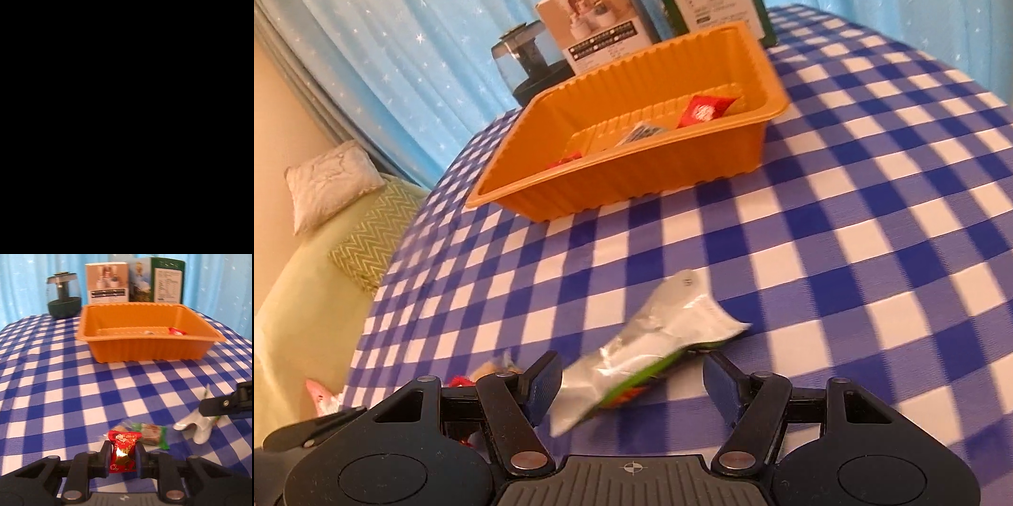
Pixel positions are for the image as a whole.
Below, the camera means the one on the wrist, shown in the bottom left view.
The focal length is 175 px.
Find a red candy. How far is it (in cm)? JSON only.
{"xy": [123, 450], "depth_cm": 14.1}
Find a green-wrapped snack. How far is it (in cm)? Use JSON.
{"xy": [152, 433], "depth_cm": 19.0}
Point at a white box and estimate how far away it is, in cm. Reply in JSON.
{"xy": [107, 283], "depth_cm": 45.7}
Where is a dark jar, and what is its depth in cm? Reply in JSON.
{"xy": [63, 298], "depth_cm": 50.1}
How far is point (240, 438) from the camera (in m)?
0.195
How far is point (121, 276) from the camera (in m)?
0.448
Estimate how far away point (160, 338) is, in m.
0.270
